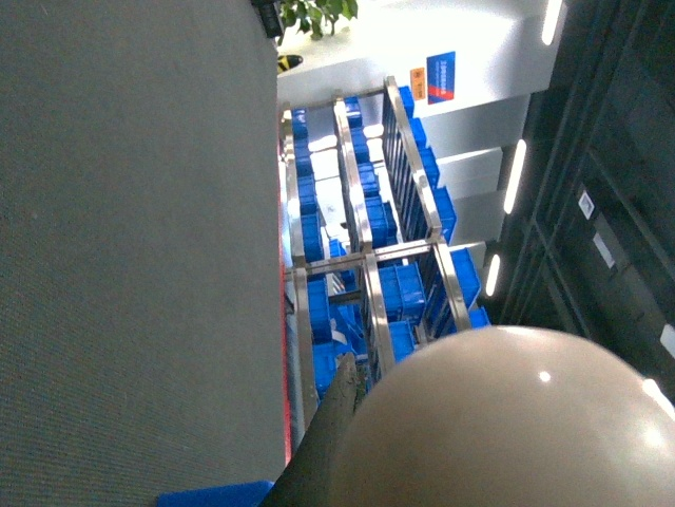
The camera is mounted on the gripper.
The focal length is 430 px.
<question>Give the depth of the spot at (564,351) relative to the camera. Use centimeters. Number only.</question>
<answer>7.9</answer>
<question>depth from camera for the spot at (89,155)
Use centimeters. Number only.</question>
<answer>30.2</answer>
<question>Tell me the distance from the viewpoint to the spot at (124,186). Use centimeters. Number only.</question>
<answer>34.3</answer>
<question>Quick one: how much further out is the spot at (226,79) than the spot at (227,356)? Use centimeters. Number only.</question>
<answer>19.6</answer>
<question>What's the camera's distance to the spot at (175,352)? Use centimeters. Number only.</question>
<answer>38.3</answer>
